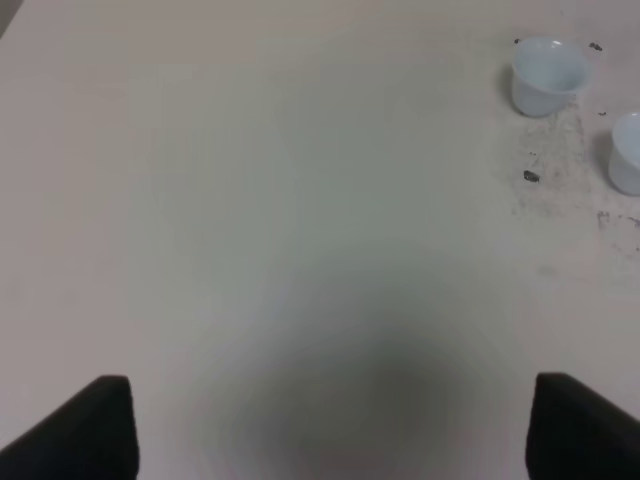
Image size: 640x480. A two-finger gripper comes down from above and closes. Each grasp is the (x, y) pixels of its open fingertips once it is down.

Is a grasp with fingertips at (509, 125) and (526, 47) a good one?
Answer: Yes

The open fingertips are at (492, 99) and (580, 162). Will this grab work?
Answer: No

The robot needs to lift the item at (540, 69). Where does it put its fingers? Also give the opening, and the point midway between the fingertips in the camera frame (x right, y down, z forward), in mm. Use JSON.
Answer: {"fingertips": [[494, 74], [582, 113]], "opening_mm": 71, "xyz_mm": [159, -113, 459]}

